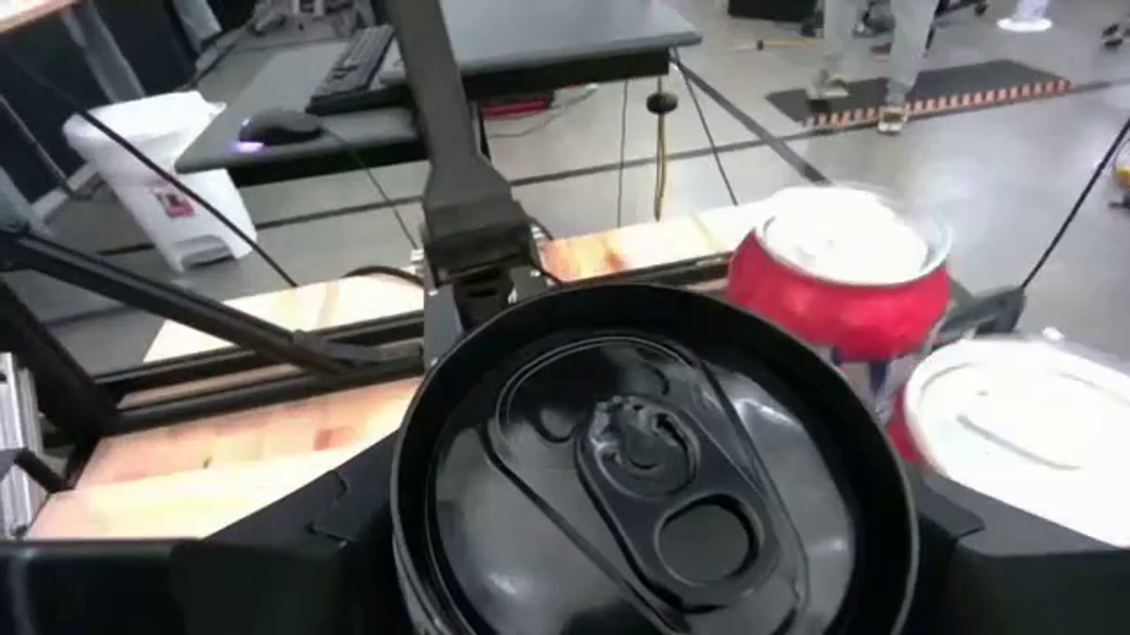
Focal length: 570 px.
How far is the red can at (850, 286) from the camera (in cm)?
17.0
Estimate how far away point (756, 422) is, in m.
0.076
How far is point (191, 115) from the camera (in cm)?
201.8
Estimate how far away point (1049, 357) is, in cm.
13.3
